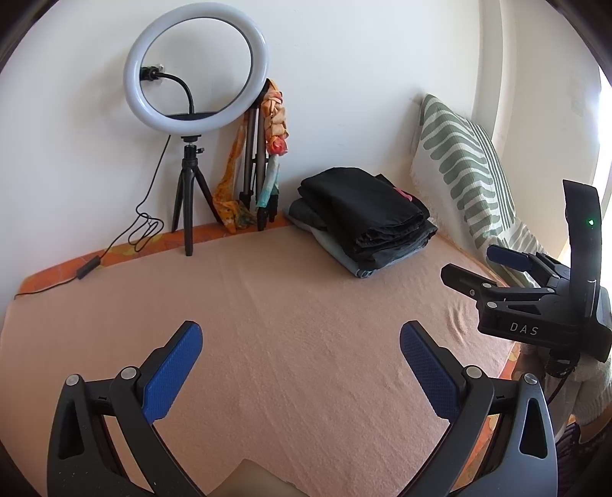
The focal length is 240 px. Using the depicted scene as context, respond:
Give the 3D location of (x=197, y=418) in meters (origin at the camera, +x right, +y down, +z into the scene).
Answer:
(-0.115, 0.181, 0.194)

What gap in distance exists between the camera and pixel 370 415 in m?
0.217

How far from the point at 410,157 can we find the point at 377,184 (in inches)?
15.26

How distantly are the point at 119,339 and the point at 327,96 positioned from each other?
0.650 meters

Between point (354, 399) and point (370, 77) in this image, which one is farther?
point (370, 77)

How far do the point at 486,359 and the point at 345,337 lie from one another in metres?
0.254

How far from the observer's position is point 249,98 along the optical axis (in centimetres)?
34.4

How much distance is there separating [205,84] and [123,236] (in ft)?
1.220

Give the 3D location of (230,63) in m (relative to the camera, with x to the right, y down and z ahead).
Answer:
(-0.143, -0.380, 0.338)

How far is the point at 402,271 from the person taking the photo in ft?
1.469

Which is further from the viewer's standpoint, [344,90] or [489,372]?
[344,90]

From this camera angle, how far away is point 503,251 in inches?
7.28

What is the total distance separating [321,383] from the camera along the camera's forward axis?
0.827 feet

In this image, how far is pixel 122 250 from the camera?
1.339 feet

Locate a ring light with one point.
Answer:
(195, 73)

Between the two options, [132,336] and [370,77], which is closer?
[132,336]

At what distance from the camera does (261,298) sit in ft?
1.170

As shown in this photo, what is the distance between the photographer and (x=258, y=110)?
1.230ft
